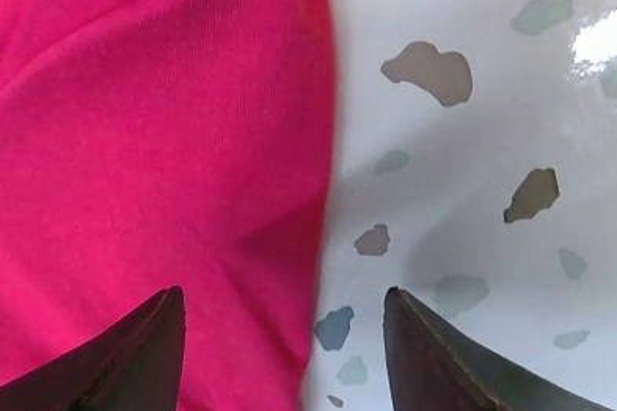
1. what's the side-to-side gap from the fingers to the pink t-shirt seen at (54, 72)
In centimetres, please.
left by 5.6
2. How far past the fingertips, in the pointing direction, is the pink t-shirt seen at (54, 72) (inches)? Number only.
1.7
